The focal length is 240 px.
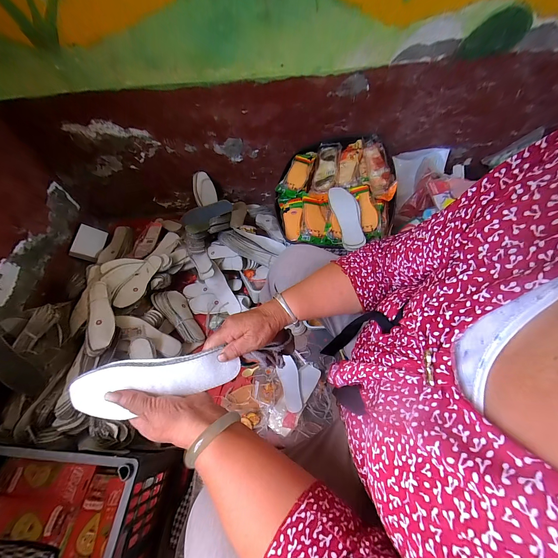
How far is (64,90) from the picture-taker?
0.785 m

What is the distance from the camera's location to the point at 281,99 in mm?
843

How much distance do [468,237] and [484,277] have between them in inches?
1.79

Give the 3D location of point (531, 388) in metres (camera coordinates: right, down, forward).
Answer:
(0.153, 0.067, 0.145)

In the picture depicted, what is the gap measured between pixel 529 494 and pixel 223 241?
2.679 feet

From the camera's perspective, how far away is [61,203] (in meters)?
1.021

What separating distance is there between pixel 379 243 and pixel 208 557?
17.50 inches

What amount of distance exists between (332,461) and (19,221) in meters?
1.198

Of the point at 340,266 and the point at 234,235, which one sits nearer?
the point at 340,266

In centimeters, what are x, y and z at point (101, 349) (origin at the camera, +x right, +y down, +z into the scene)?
(-50.5, 20.1, 68.0)

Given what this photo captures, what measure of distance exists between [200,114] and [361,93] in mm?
570

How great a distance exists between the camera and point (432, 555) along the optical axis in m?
0.164

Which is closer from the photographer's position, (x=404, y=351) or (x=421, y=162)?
(x=404, y=351)

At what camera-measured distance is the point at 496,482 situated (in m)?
0.138

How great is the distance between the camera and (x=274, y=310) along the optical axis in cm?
34.7

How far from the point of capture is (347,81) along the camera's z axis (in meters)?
0.796

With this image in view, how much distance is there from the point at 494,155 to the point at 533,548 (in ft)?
4.801

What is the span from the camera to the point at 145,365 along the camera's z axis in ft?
1.022

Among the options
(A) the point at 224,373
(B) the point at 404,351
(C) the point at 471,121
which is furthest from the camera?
(C) the point at 471,121

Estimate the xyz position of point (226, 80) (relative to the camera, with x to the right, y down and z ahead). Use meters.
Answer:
(-0.179, -0.672, 0.810)

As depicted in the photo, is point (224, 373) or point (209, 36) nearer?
point (224, 373)

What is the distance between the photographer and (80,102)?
0.793m

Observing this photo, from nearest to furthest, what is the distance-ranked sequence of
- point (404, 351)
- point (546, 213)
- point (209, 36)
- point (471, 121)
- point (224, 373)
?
point (546, 213)
point (404, 351)
point (224, 373)
point (209, 36)
point (471, 121)
